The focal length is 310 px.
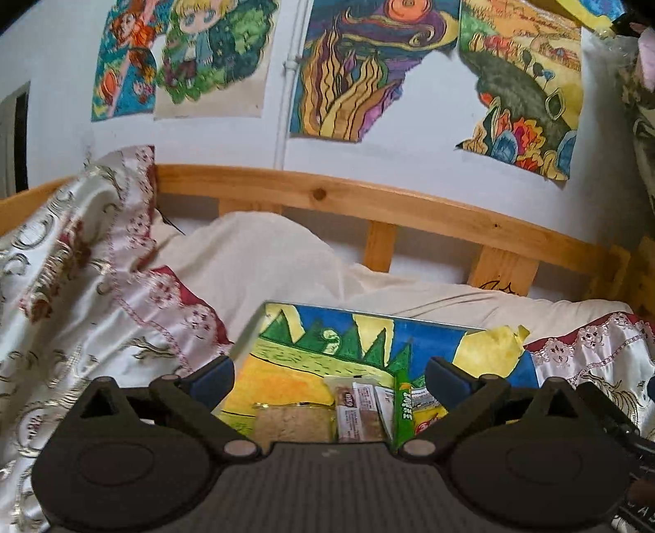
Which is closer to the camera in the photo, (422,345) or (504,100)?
(422,345)

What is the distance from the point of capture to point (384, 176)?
0.51m

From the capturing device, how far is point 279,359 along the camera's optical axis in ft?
1.17

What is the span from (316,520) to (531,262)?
0.54 metres

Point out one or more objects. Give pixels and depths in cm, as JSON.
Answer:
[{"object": "painted board", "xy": [287, 350], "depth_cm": 36.9}]

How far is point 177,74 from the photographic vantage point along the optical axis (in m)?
0.48

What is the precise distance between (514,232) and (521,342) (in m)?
0.19

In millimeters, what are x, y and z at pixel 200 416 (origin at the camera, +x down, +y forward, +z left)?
(40, 70, 34)

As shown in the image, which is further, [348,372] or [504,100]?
[504,100]

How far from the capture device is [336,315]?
0.40m

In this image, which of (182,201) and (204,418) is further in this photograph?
(182,201)

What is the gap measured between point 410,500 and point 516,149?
0.57 meters

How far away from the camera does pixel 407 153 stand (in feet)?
1.59

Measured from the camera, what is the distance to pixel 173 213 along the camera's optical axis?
0.53 meters

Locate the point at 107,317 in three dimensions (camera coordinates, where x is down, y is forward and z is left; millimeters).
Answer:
(57, 296, 267)

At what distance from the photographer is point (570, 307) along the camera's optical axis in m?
0.38

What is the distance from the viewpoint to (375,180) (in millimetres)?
511

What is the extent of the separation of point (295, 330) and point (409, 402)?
17.8cm
